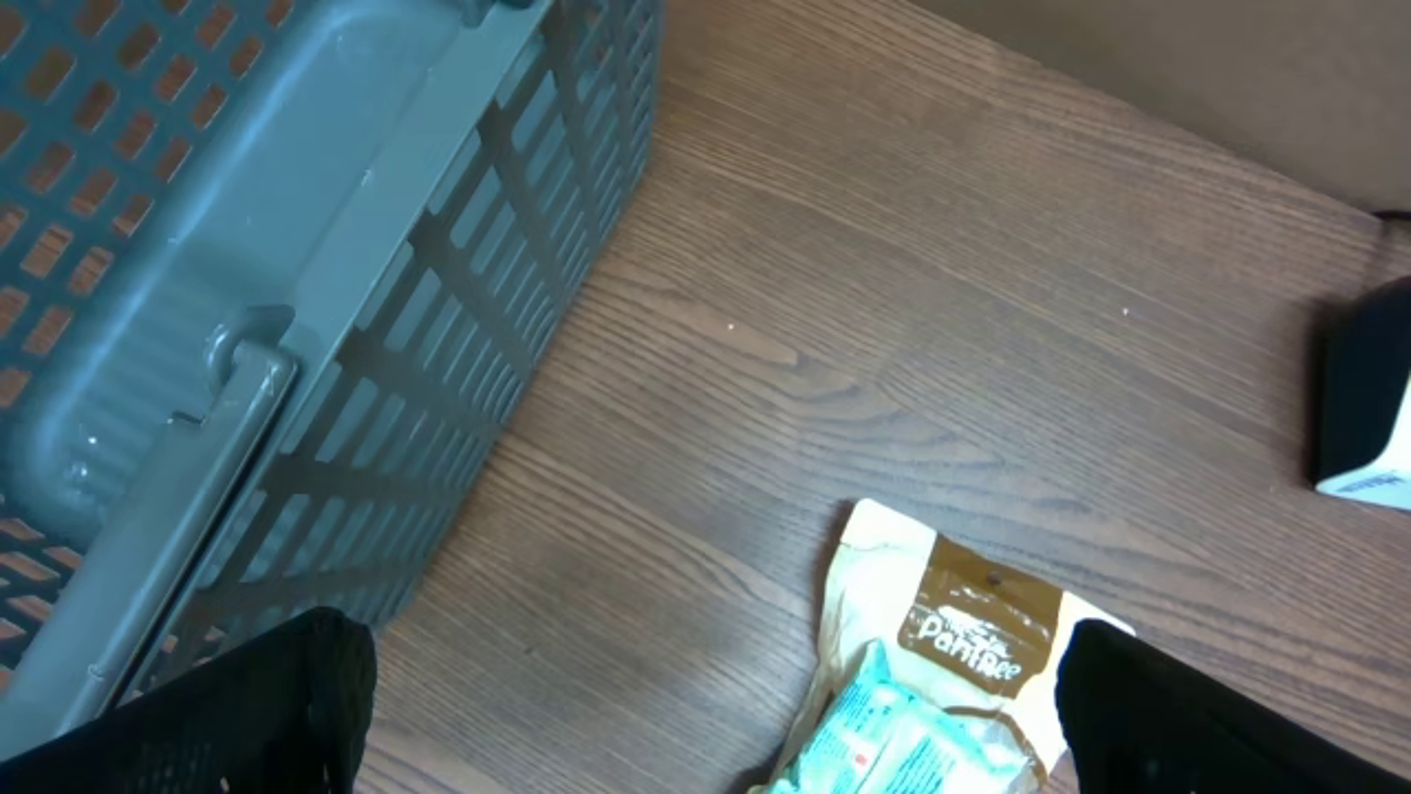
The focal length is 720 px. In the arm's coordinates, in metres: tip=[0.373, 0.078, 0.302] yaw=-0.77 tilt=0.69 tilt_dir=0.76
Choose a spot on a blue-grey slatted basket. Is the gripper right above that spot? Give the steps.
Blue-grey slatted basket: at (320, 177)
Going straight down, the gripper lands at: (685, 586)
Gap right in the picture ≈ -0.221 m
Gap up in the picture ≈ 0.230 m
Picture right, in the arm's axes = (cos(yaw), sin(yaw)) = (cos(-0.77), sin(-0.77)) = (0.718, -0.696)
Picture up, in the arm's axes = (-sin(yaw), cos(yaw)) = (0.696, 0.718)
Move = gap right × picture right + gap up × picture up = -0.221 × (0.718, -0.696) + 0.230 × (0.696, 0.718) = (0.001, 0.319) m
New position = tip + move = (0.373, 0.078) + (0.001, 0.319) = (0.374, 0.397) m
Distance to move = √(0.001² + 0.319²) = 0.319 m
Lined up (within 0.02 m)? 0.319 ≥ 0.02, so no
